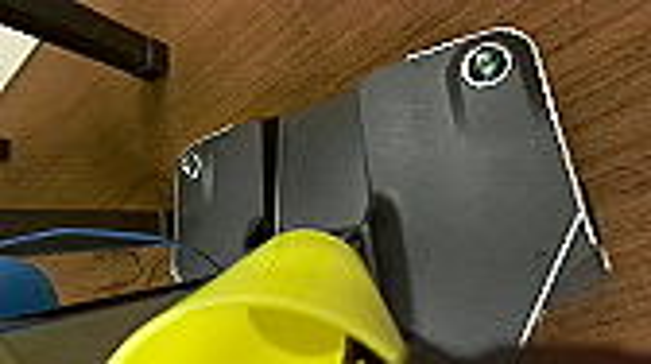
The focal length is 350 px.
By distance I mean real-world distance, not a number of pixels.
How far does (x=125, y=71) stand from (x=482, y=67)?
99.3 centimetres

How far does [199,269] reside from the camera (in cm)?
63.9

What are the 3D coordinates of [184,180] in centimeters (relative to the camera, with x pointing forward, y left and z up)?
(70.8, 28.5, 0.4)

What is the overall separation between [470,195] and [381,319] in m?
0.363

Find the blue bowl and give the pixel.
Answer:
(21, 284)

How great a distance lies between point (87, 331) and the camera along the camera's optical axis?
0.712 feet

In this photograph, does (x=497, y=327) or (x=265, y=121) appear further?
(x=265, y=121)

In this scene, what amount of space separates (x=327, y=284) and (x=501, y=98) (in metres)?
0.408

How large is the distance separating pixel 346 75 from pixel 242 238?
0.374m

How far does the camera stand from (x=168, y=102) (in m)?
1.007

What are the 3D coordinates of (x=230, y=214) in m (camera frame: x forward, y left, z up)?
(0.626, 0.169, -0.059)

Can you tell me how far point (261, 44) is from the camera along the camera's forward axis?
0.855m

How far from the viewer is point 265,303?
0.089 metres

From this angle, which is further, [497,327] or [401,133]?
[401,133]

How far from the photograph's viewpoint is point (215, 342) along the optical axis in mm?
131

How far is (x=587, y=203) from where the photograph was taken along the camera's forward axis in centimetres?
40.5

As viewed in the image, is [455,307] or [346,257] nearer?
[346,257]

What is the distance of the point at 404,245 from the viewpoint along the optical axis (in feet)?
1.463

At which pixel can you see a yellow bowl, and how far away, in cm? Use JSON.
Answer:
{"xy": [292, 303], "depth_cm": 8.8}
